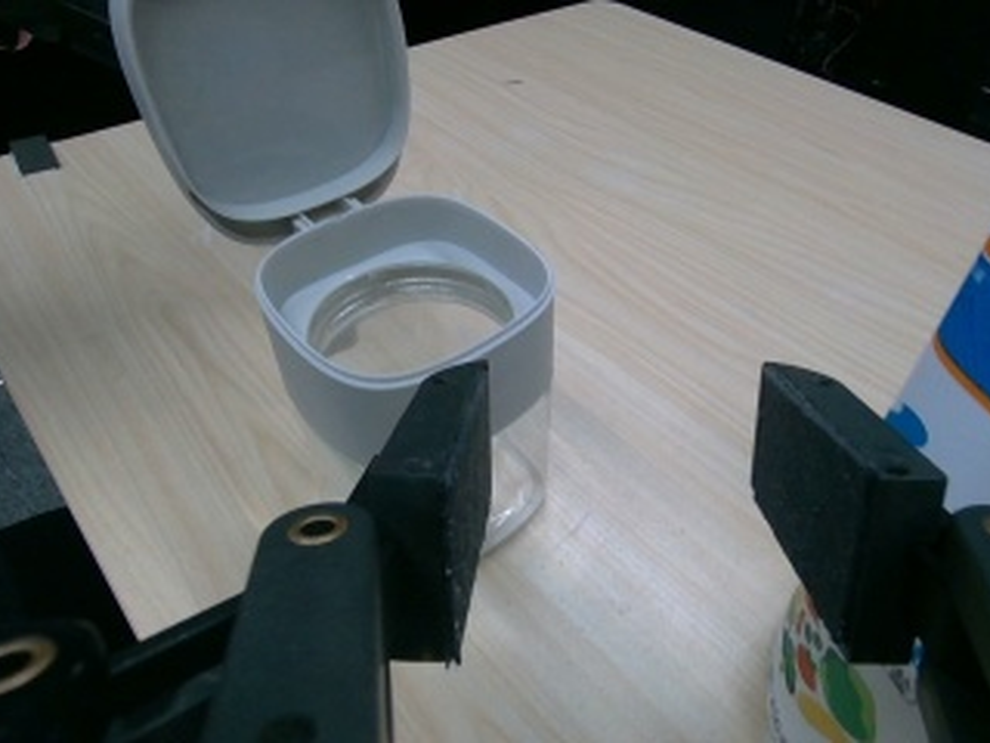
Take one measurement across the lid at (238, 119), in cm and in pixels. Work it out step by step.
True size ≈ 7.6 cm
Endpoints: (143, 119), (406, 119)
Apparent size = 406 - 143 = 263 px
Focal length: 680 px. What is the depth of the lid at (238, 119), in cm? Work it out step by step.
Distance from the camera = focal length · true size / apparent size = 680 · 7.6 / 263 = 19.7 cm
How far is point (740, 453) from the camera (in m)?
0.28
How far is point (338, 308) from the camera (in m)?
0.21
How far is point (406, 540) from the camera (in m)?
0.07
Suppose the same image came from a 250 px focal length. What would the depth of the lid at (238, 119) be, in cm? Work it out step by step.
Distance from the camera = focal length · true size / apparent size = 250 · 7.6 / 263 = 7.2 cm
